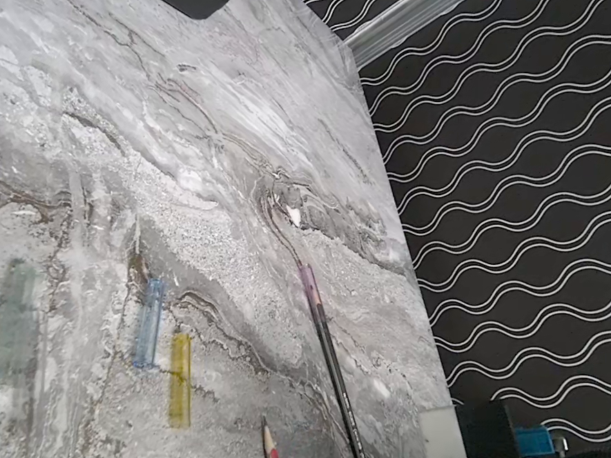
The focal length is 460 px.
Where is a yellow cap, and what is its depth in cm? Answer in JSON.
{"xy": [179, 381], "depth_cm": 24.8}
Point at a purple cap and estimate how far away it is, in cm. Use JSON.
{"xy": [307, 281], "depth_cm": 38.6}
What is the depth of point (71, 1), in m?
0.270
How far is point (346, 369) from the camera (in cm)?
39.9
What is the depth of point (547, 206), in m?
0.577
